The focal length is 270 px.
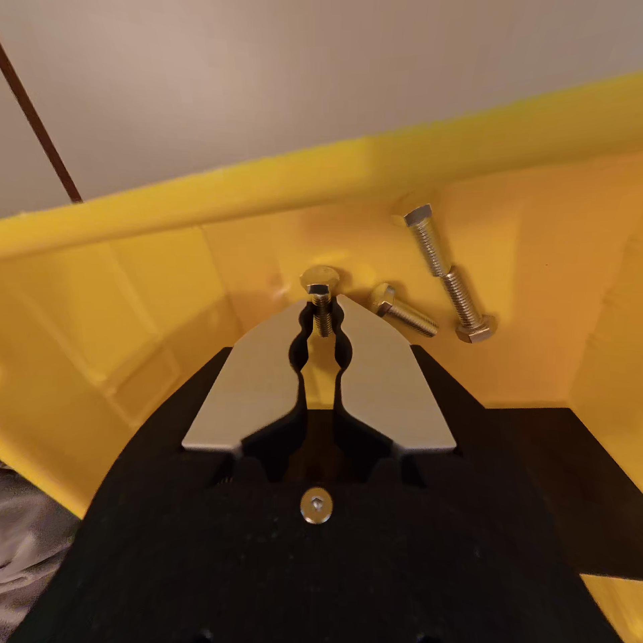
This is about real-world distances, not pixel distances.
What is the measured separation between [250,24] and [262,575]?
0.510ft

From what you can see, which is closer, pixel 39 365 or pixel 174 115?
pixel 39 365

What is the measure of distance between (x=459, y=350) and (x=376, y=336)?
7.2cm

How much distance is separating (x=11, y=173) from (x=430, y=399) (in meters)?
0.232

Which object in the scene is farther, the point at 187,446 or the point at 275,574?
the point at 187,446

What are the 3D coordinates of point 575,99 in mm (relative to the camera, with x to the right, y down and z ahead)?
(31, -27, 33)

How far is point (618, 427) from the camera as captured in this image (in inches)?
4.80

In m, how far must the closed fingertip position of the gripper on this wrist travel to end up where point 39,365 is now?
0.106

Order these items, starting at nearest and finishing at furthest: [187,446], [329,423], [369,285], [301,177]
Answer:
[301,177], [187,446], [369,285], [329,423]

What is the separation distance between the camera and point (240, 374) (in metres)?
0.083

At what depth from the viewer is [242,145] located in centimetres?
11.6

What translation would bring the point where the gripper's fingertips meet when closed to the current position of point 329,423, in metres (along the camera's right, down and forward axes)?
(0.006, 0.074, 0.027)

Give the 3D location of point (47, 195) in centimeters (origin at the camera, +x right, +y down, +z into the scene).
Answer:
(-15.0, -6.9, 14.7)

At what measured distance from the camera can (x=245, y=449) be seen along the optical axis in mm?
64

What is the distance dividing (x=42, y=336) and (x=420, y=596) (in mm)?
107

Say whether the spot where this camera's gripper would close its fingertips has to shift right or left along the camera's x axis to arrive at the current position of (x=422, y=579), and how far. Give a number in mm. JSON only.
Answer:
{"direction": "right", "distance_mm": 17}

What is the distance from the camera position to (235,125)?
0.370 ft

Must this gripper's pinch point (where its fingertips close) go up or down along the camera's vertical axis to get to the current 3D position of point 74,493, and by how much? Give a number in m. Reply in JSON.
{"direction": "down", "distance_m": 0.062}

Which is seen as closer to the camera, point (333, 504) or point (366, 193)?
point (333, 504)

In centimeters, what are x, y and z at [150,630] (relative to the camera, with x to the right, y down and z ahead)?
(-2.4, 4.3, 3.7)

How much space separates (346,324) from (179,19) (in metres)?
0.127

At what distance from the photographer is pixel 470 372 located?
15.2cm

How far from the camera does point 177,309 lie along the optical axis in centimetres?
12.2

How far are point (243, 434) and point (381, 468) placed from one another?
0.110 ft

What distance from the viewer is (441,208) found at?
112 mm

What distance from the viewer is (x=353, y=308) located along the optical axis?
11.6 cm

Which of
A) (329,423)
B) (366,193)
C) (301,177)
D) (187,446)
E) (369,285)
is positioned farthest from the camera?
(329,423)
